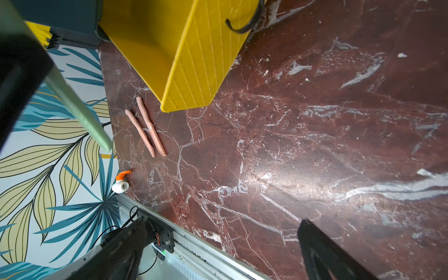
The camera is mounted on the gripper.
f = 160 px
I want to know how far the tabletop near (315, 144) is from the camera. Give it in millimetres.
roughly 192 mm

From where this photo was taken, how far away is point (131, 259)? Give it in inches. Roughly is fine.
roughly 3 in

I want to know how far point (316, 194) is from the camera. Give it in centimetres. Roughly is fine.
roughly 20 cm

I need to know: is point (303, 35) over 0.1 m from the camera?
yes

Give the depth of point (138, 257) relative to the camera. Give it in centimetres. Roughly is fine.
roughly 9 cm

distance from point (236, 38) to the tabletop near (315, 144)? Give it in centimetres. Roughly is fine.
roughly 15 cm

